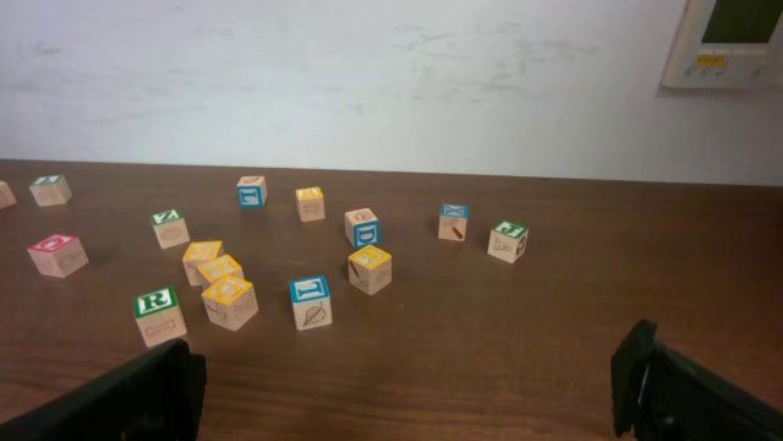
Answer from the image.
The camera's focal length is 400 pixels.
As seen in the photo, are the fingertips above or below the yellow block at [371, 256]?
In the photo, the fingertips are below the yellow block at [371, 256].
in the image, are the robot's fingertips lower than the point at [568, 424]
Nope.
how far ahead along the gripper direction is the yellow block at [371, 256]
I'd say 25.4 centimetres.
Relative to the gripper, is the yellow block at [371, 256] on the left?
Yep
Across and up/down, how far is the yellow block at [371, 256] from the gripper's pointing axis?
It's 1.7 centimetres left and 11.6 centimetres down in the gripper's frame.
